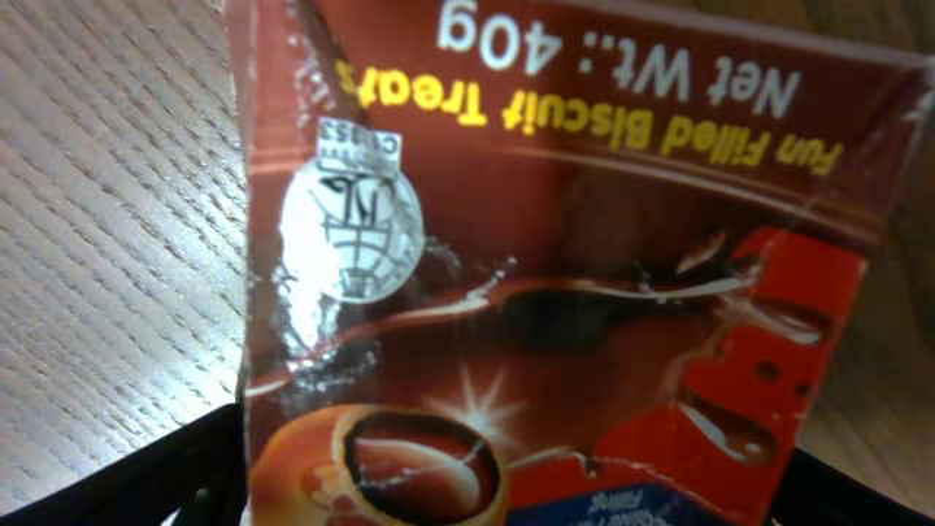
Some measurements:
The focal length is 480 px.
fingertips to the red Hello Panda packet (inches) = 2.7
